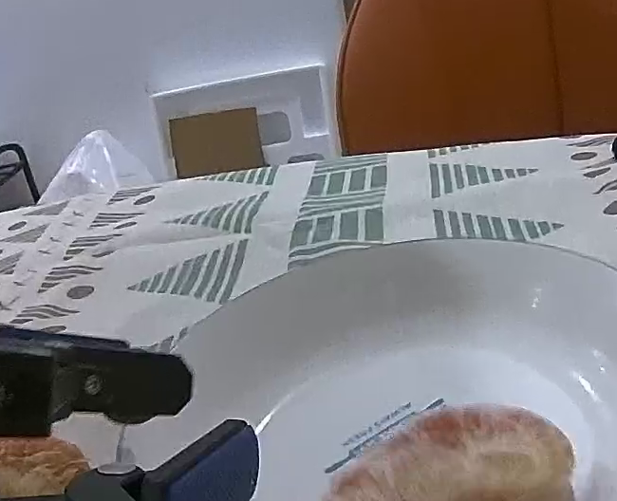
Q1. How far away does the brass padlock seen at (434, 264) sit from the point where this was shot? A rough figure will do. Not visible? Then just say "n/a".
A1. n/a

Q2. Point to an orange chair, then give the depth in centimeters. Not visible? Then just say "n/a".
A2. (557, 33), 74 cm

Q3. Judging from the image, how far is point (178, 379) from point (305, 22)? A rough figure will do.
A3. 163 cm.

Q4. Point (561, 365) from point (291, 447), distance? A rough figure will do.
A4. 11 cm.

